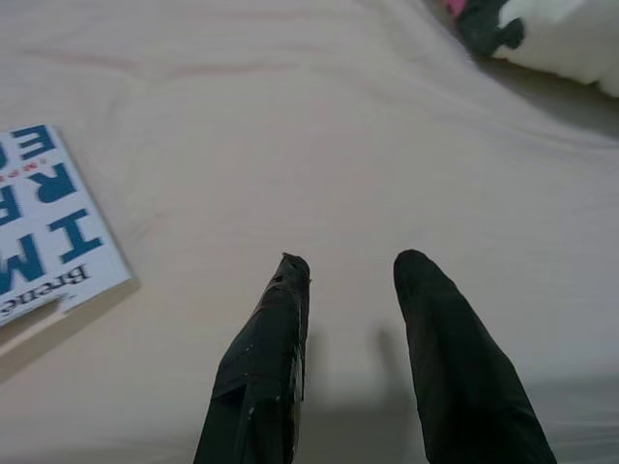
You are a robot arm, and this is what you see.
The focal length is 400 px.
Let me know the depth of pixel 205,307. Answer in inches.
about 8.5 inches
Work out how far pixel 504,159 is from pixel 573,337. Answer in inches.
about 4.4 inches
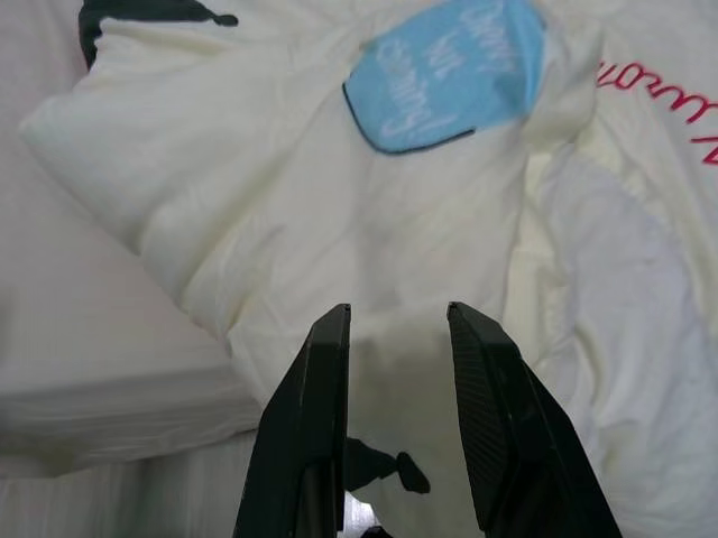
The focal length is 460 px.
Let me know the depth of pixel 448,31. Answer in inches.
about 7.1 inches
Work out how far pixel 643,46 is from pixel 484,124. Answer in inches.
about 9.7 inches
